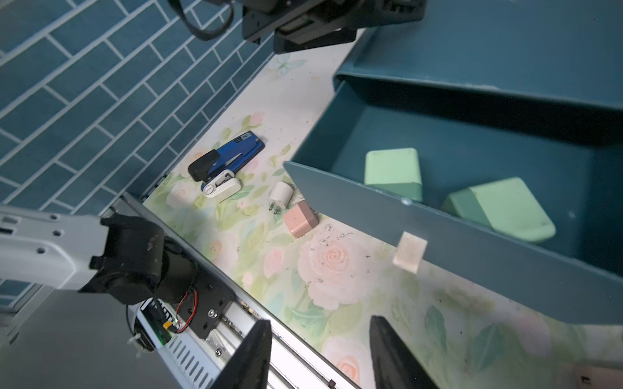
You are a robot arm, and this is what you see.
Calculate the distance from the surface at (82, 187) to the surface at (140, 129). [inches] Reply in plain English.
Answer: The distance of the surface at (82, 187) from the surface at (140, 129) is about 6.5 inches.
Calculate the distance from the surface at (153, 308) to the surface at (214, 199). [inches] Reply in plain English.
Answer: distance from the surface at (153, 308) to the surface at (214, 199) is roughly 7.8 inches
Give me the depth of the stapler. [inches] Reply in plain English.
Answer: The camera sees the stapler at a depth of 17.3 inches.
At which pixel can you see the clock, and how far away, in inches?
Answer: The camera can't see the clock from here.
